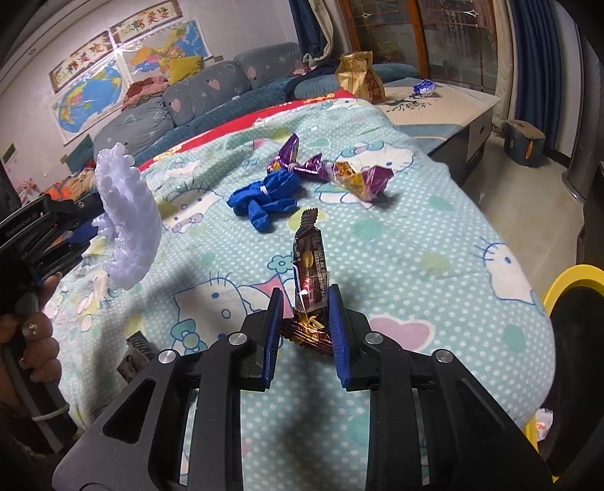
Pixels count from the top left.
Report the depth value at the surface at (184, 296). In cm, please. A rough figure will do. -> ~18 cm
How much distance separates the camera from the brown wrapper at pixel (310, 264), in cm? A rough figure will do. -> ~12 cm
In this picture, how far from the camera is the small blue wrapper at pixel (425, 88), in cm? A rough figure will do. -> ~82 cm
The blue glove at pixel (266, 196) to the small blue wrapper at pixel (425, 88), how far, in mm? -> ~1109 mm
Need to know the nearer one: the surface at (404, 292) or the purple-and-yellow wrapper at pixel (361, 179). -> the surface at (404, 292)
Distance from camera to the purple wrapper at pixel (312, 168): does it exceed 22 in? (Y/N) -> N
